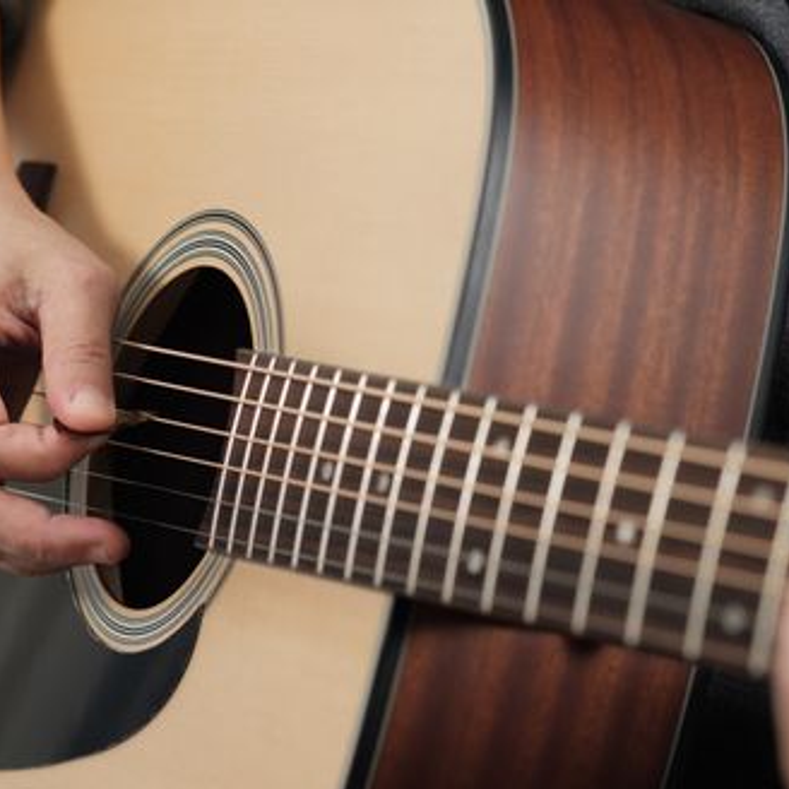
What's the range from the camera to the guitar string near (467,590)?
approx. 64.9 centimetres
